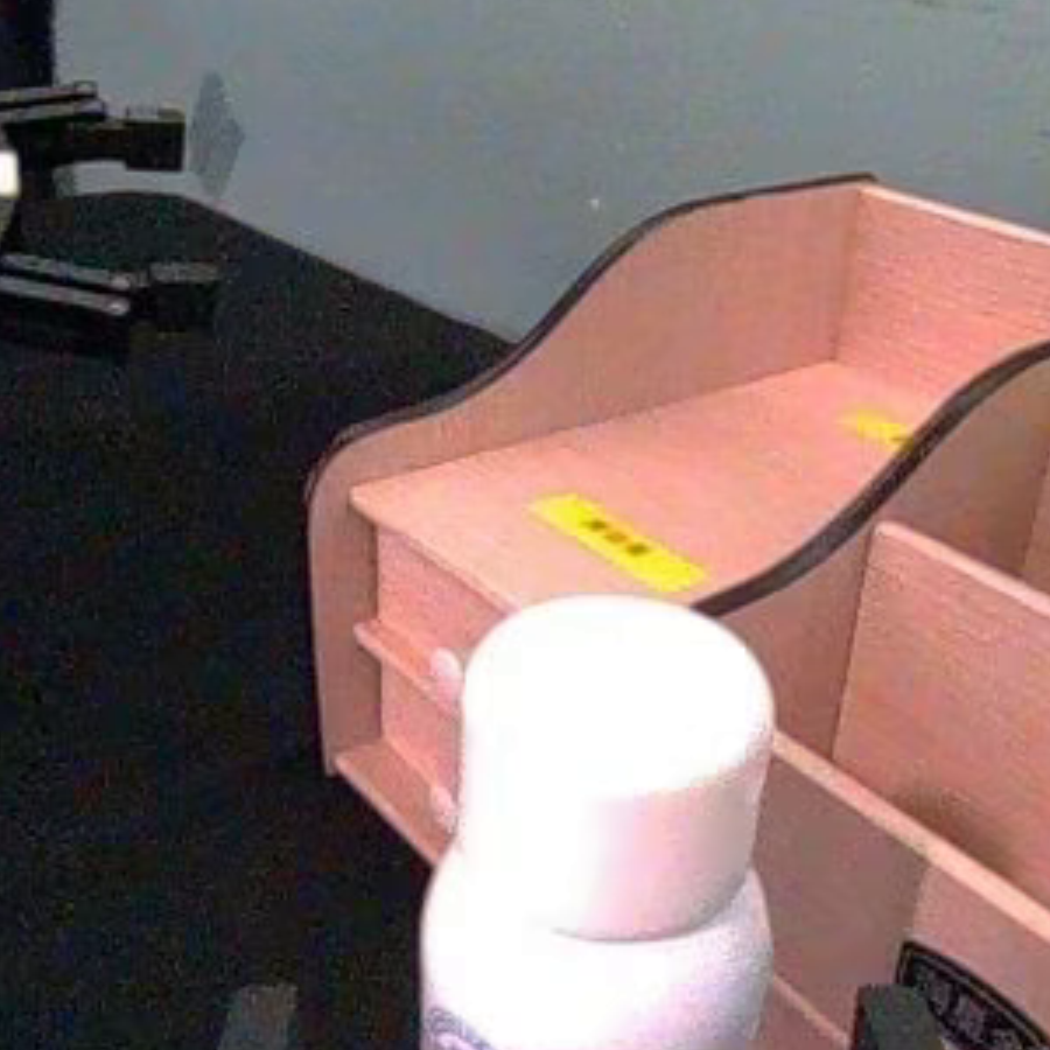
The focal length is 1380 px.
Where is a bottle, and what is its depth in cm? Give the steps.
Position in the image: (596, 925)
Opposite edges: (421, 959), (767, 964)
Size in the image = √((767 - 421)² + (964 - 959)²) = 346 px
Physical size ≈ 4.1 cm
Depth = focal length × physical size / size in the image = 1380 × 4.1 / 346 = 16.4 cm
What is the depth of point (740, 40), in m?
0.516
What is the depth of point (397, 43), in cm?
67.5
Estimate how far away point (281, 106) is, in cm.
77.2
